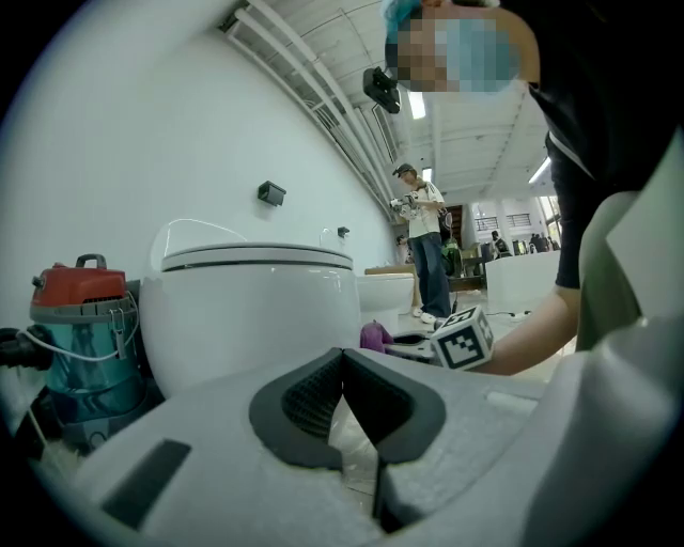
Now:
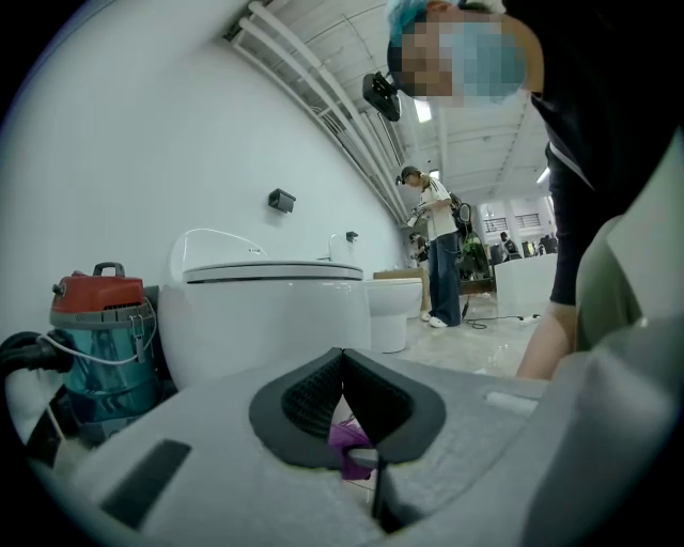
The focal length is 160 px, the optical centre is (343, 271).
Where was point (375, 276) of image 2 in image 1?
[366, 272]
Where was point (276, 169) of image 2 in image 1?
[266, 161]
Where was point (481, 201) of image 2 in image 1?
[473, 200]
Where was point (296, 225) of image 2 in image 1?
[286, 219]
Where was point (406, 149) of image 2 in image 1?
[399, 145]
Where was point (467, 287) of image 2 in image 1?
[457, 285]
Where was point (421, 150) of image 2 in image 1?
[414, 147]
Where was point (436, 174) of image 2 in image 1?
[429, 172]
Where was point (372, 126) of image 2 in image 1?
[366, 122]
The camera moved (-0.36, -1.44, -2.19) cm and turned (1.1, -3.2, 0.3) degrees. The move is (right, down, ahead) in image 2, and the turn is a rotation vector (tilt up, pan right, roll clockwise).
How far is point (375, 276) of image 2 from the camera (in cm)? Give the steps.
Match in image 1: (366, 272)
Lens distortion: small
With the camera's turn undone = (366, 272) rotated by (-1.1, 3.2, -0.3) degrees = (375, 275)
Disparity in y = 275 - 276 = -1 px, too small to triangulate
Estimated depth ≈ 275.7 cm
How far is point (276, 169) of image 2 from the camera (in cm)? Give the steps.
Match in image 1: (266, 161)
Lens distortion: too large to triangulate
Estimated depth ≈ 113.2 cm
